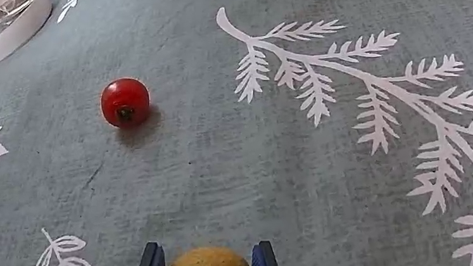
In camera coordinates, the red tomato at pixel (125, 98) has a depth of 0.215 meters.
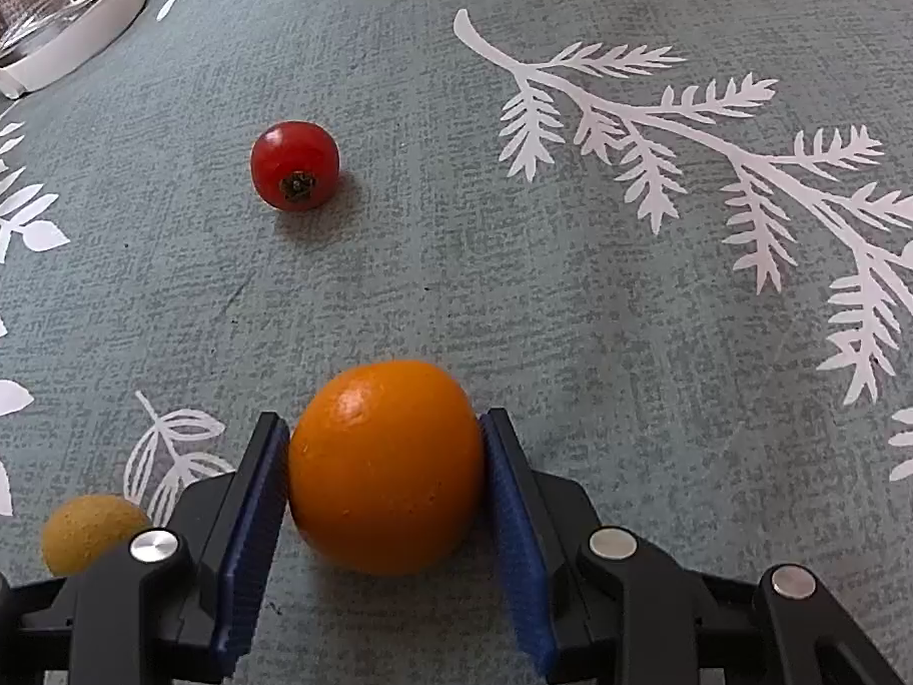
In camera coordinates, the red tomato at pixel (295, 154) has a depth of 0.186 meters.
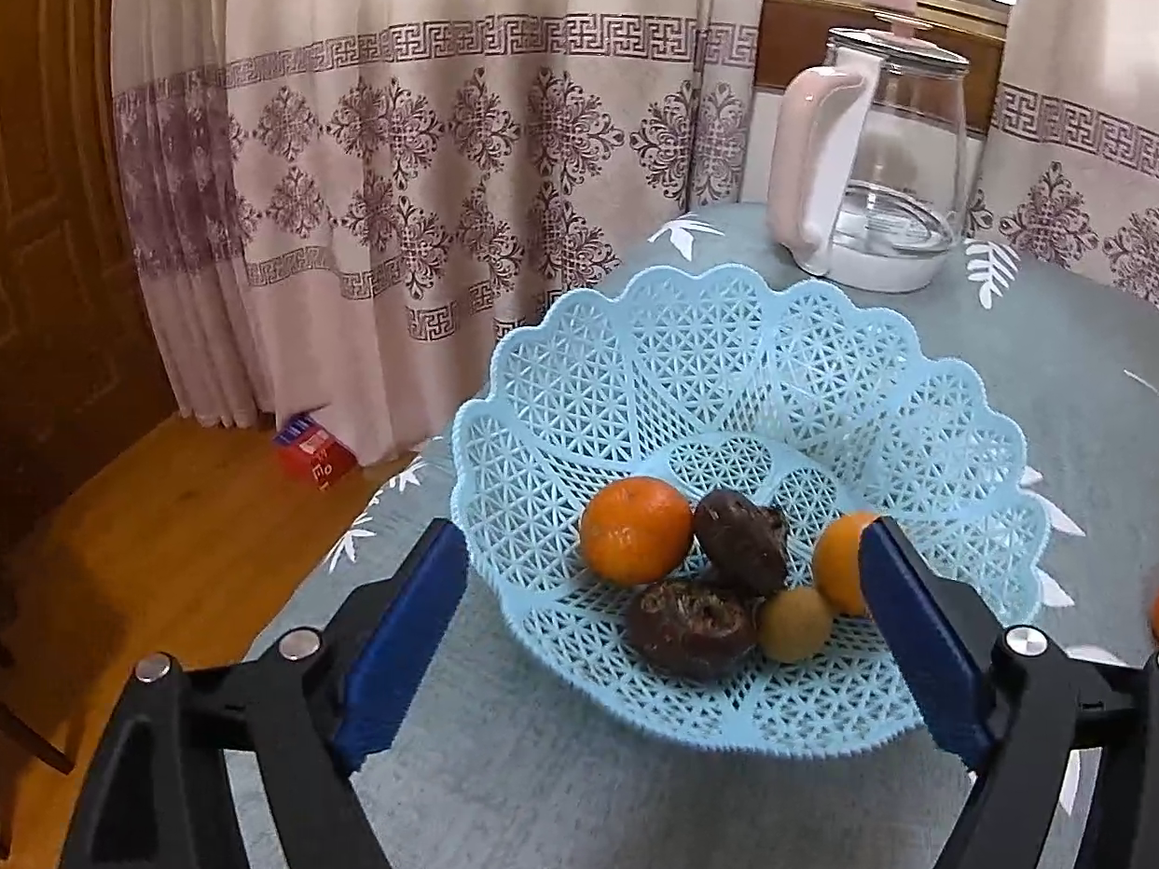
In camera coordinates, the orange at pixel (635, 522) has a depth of 0.185 meters.
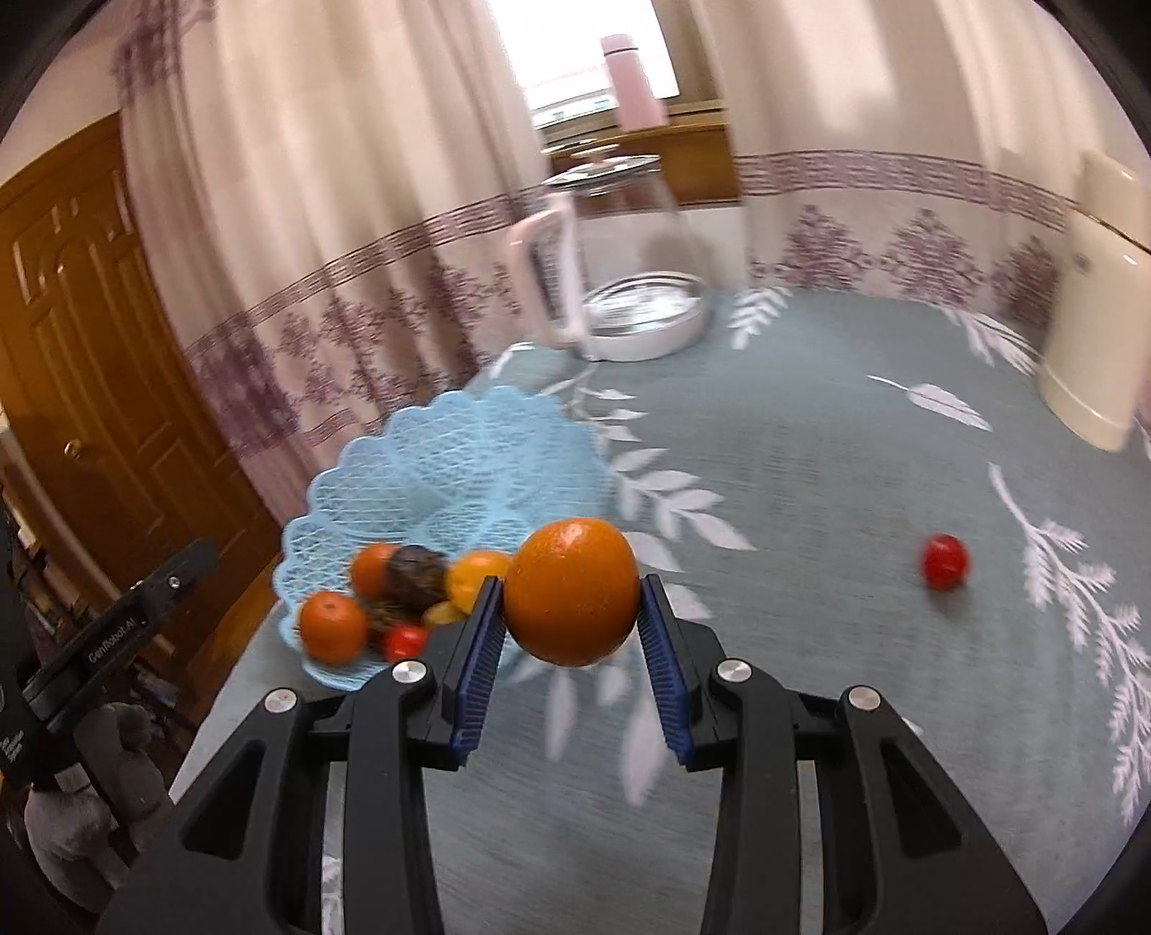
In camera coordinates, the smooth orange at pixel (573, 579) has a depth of 0.101 meters.
